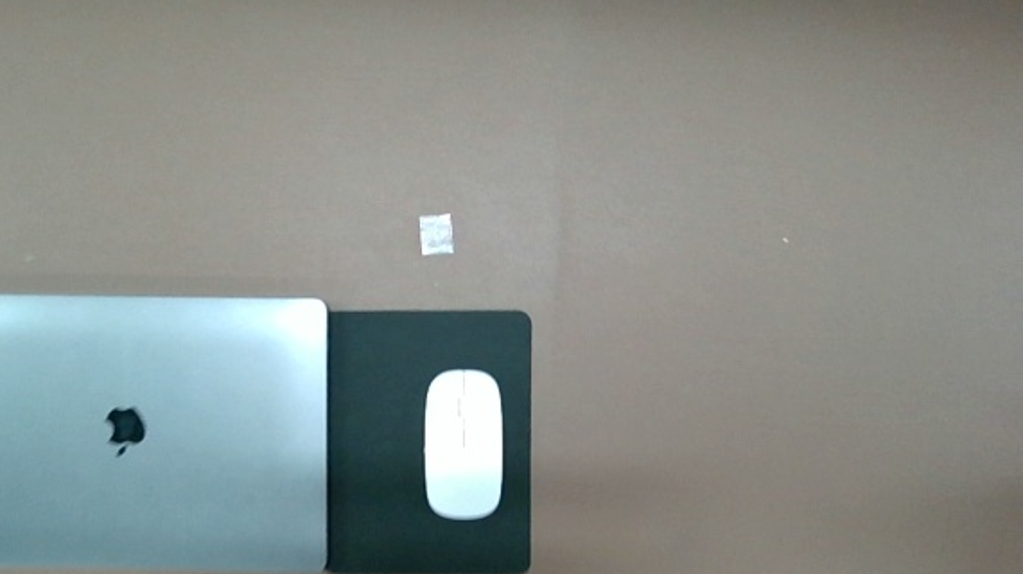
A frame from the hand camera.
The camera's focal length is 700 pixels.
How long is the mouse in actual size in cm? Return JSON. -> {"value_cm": 11.6}
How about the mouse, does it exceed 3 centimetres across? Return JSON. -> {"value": true}
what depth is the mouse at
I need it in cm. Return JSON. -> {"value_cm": 53.2}
